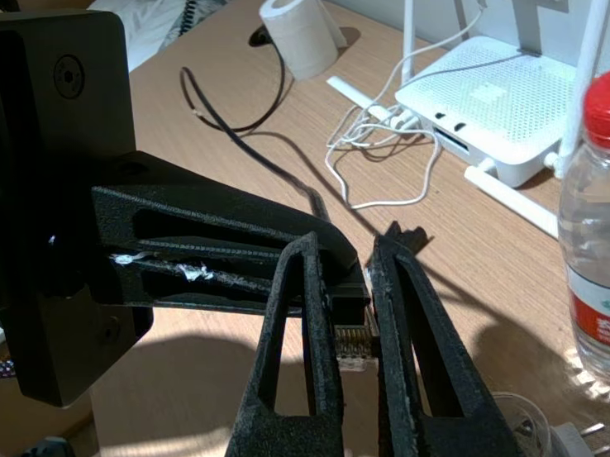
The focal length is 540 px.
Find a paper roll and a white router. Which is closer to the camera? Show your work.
Paper roll: pixel (297, 30), depth ~ 69.1 cm
White router: pixel (490, 109), depth ~ 50.0 cm
Compare the depths: 50.0 < 69.1
Closer: white router
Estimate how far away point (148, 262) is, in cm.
16.1
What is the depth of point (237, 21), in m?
0.956
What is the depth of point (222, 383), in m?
0.457
